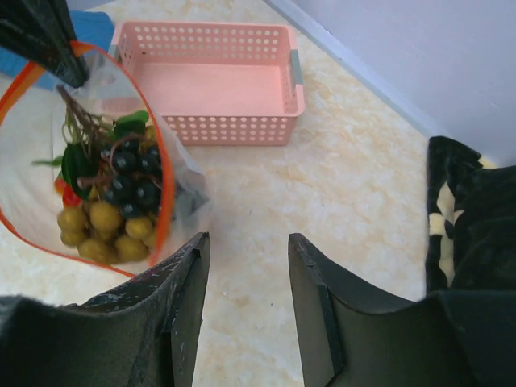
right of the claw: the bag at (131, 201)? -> nope
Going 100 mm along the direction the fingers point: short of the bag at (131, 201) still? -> nope
